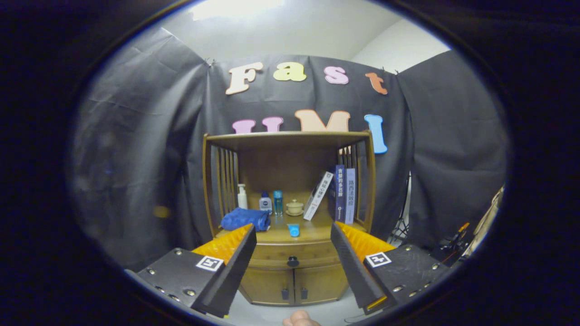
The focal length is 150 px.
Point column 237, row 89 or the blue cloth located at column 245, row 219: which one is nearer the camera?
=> blue cloth located at column 245, row 219
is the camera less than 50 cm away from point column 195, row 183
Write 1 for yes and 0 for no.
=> 0
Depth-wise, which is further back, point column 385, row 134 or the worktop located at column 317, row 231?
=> point column 385, row 134
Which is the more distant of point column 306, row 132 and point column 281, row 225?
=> point column 281, row 225
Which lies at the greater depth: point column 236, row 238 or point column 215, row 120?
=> point column 215, row 120
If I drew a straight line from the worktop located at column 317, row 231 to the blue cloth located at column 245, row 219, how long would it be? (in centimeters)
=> 25.9
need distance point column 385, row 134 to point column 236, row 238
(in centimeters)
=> 108.1
